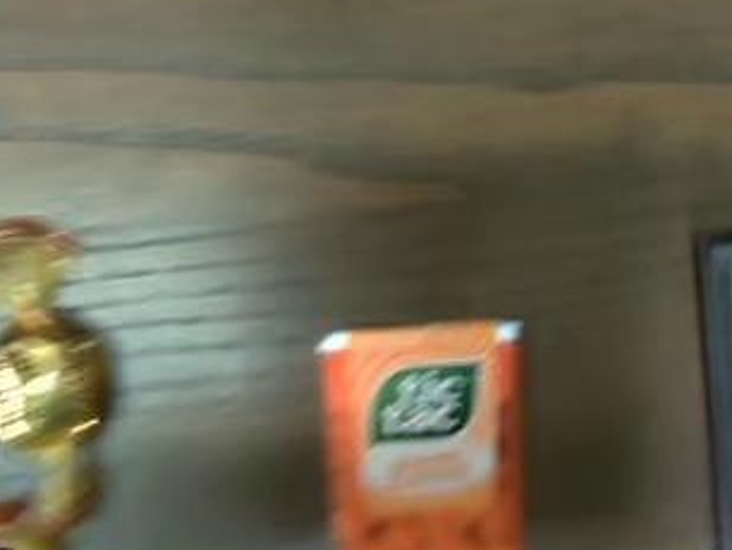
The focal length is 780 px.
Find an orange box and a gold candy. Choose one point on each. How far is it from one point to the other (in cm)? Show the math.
Orange box: at (417, 381), depth ~ 15.1 cm
Gold candy: at (46, 376), depth ~ 14.7 cm
Difference in the image plane ~ 7.1 cm
Depth difference = 15.1 - 14.7 = 0.4 cm
Straight-line distance = sqrt(difference in the image plane**2 + depth difference**2) = sqrt(7.1**2 + 0.4**2) = 7.1 cm
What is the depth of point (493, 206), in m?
0.167
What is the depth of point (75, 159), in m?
0.160
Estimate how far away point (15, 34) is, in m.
0.158
